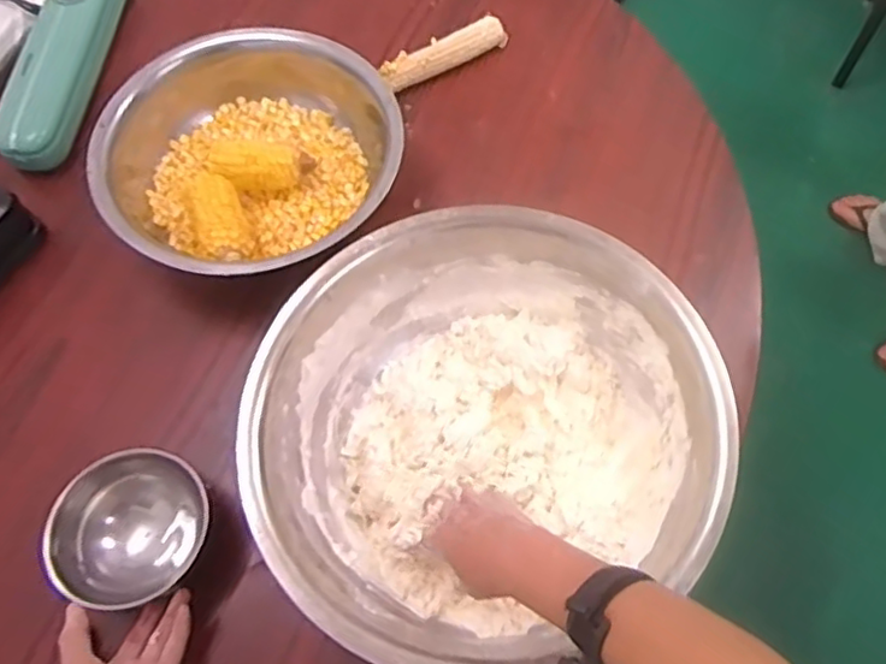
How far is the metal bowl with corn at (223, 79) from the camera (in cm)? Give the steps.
Opposite edges: (87, 151), (403, 151)
Actual span: about 35.9 cm
Apparent span = 403 - 87 = 316 px
Focal length: about 720 px
Depth = focal length * actual span / apparent span = 720 * 35.9 / 316 = 81.8 cm
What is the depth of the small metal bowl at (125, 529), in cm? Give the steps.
Opposite edges: (43, 527), (209, 527)
Actual span: about 15.0 cm
Apparent span = 209 - 43 = 166 px
Depth = focal length * actual span / apparent span = 720 * 15.0 / 166 = 65.1 cm
